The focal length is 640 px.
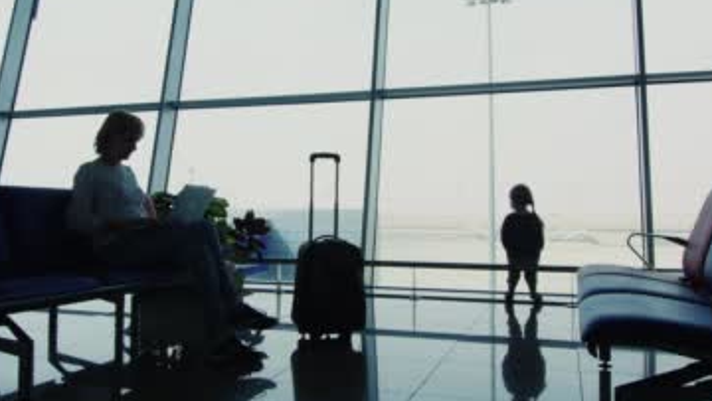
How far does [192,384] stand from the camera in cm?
242

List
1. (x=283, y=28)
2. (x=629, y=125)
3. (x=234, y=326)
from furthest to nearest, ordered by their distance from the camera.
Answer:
1. (x=283, y=28)
2. (x=629, y=125)
3. (x=234, y=326)

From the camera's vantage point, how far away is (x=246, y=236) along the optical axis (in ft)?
12.4

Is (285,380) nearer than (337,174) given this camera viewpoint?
Yes

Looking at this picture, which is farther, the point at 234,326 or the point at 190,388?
the point at 234,326

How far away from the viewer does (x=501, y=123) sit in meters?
5.04

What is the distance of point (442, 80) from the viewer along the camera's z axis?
5006 mm

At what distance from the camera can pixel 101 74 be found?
5.54m

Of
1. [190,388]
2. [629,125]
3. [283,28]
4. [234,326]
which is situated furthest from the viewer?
[283,28]

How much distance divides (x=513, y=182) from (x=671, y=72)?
1.33 m

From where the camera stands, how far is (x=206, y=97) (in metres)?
5.29

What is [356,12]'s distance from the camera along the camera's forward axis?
5274 millimetres

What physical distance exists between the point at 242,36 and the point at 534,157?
2.69 meters

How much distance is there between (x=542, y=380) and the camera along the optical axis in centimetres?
255

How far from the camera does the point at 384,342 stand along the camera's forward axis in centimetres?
331

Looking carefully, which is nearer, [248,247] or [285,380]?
[285,380]

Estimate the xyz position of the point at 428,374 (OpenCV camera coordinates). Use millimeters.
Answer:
(290, 706, 2611)

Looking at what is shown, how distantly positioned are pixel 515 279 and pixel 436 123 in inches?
53.7

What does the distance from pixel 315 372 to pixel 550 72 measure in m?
3.21

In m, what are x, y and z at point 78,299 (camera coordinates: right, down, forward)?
(-1.05, 0.37, 2.37)

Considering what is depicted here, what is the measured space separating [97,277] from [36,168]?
12.0ft

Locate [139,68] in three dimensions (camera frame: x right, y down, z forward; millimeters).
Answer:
(-1923, -1175, 5531)

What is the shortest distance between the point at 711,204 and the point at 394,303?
2.66 metres
